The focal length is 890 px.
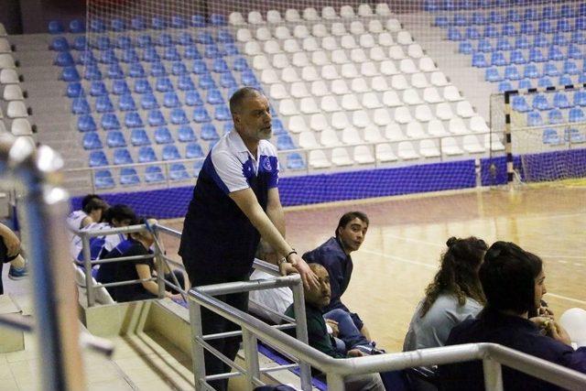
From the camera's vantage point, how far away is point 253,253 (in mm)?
3551

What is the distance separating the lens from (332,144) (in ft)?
56.1

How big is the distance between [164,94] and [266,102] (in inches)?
562

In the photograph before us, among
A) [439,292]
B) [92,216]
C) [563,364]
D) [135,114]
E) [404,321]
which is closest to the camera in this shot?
[563,364]

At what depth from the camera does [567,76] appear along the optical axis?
59.3 feet

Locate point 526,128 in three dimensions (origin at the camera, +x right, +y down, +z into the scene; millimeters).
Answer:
(4115, -1180, 15695)

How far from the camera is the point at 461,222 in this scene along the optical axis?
11.9m

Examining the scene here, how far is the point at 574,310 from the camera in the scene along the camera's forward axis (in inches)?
164

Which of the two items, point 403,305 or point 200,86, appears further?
point 200,86

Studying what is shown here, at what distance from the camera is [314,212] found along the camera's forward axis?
14383 millimetres

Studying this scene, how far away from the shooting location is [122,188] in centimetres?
1511

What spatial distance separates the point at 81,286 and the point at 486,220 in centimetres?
698

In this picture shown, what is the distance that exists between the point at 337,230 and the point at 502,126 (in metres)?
12.8

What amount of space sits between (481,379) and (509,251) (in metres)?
0.39

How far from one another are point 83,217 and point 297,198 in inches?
311

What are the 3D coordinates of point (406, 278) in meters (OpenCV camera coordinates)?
(1.07, 0.79, 8.44)

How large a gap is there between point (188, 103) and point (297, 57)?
8.78 ft

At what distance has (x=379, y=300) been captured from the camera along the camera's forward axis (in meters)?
7.43

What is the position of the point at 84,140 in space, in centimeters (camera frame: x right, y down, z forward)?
(-375, -99, 1602)

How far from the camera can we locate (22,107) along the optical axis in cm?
1598

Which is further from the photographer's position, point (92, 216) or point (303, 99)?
point (303, 99)

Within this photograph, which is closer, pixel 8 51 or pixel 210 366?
pixel 210 366

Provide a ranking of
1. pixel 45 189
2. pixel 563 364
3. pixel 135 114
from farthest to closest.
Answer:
pixel 135 114 → pixel 563 364 → pixel 45 189
